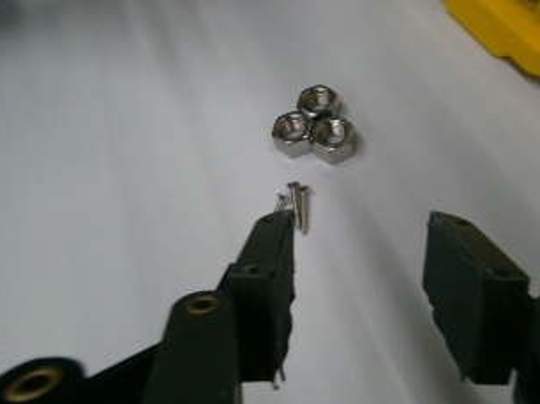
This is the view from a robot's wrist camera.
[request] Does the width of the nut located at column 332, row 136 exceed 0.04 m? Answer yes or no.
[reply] no
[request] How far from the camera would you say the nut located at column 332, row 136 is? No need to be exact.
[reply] 0.20 m
